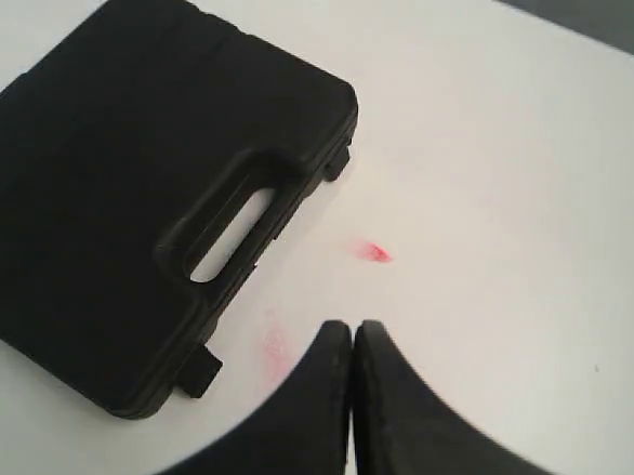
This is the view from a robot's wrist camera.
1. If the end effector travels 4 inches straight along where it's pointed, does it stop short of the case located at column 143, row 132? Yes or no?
yes
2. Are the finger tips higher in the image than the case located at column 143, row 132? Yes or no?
no
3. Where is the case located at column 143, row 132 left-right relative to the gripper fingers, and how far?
left 14.0 centimeters
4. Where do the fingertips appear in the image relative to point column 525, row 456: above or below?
above
